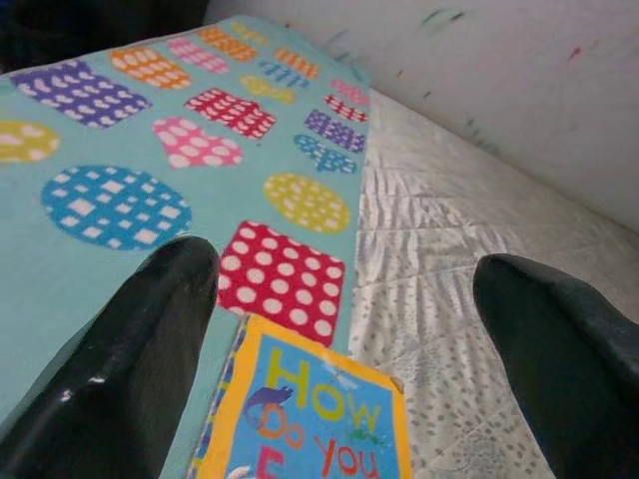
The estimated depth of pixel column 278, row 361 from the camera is 326 mm.
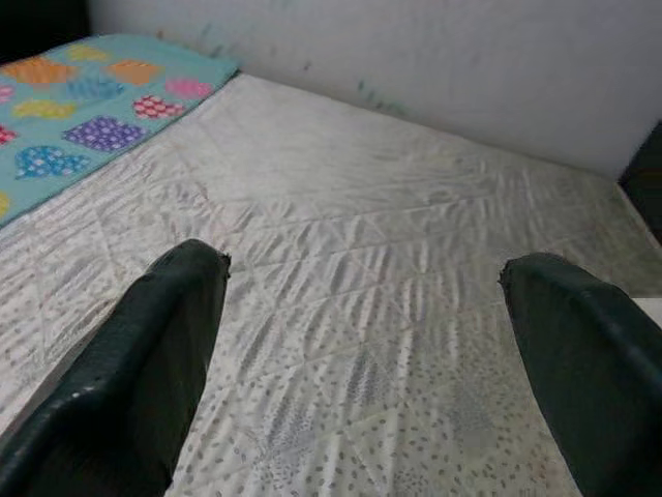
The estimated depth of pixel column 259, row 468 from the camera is 440 mm.
